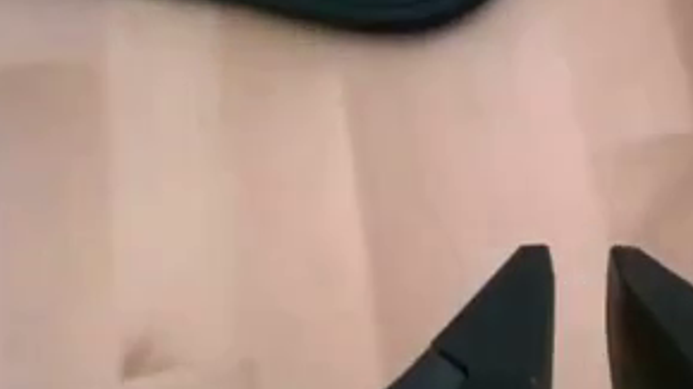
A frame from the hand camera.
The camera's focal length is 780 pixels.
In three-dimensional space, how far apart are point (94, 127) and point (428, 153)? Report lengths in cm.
13.1 cm.
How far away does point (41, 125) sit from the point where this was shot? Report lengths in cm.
33.0 cm.
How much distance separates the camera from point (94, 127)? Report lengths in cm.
32.7 cm.
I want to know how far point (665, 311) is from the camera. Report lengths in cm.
7.7 cm.
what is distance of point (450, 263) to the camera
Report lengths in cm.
29.6 cm.
